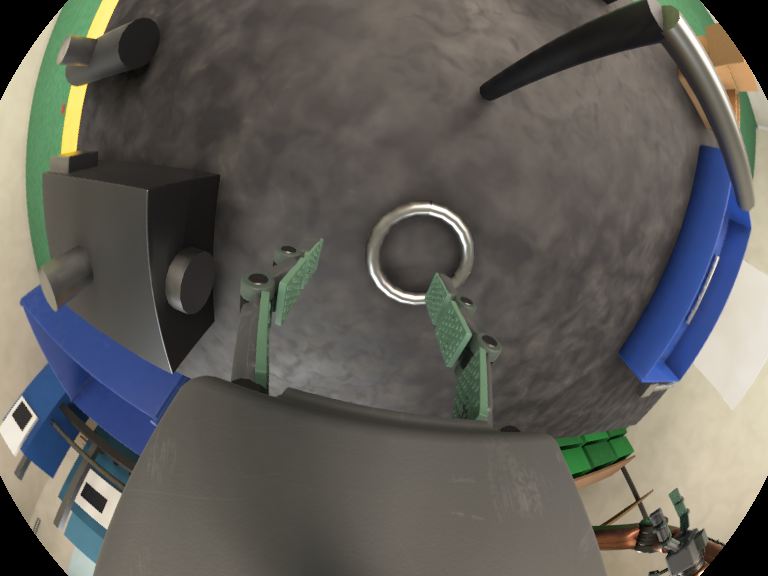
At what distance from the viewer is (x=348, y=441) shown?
0.127ft

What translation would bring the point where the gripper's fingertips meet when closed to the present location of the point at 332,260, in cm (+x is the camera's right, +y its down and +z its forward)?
(-4.9, -2.5, 9.9)

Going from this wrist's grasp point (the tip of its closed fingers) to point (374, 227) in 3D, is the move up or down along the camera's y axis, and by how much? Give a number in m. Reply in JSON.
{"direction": "up", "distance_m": 0.053}

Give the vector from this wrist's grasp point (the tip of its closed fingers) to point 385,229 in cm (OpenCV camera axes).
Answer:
(0.7, -5.1, 6.9)

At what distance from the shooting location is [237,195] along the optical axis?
0.762 feet

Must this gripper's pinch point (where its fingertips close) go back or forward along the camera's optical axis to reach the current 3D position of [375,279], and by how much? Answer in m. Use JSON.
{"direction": "forward", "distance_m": 0.093}

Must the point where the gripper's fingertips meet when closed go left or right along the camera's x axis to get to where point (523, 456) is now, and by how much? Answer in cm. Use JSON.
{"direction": "right", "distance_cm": 3.7}

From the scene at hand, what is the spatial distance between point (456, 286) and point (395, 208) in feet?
0.342

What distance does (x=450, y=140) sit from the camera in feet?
0.701

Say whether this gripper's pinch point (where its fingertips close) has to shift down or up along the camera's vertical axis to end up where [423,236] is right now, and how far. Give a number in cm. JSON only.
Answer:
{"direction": "up", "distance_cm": 4.8}

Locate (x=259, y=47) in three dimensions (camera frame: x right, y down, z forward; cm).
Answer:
(-12.7, -24.5, 15.8)

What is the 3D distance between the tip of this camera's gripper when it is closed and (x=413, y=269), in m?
0.113

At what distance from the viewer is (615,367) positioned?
38.1cm

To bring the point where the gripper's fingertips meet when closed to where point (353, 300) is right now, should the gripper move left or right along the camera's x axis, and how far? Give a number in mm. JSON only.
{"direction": "left", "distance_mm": 29}

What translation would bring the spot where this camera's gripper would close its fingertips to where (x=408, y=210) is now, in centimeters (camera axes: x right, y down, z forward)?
(2.8, -6.7, 6.1)

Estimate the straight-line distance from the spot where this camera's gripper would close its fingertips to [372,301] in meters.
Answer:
0.124

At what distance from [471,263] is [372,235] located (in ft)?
0.347

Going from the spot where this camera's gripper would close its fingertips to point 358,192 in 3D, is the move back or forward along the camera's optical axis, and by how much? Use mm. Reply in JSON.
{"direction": "forward", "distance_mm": 67}

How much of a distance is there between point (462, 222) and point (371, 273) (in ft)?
0.342

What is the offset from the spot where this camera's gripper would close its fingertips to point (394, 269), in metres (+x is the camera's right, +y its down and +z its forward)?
(0.017, -0.015, 0.105)
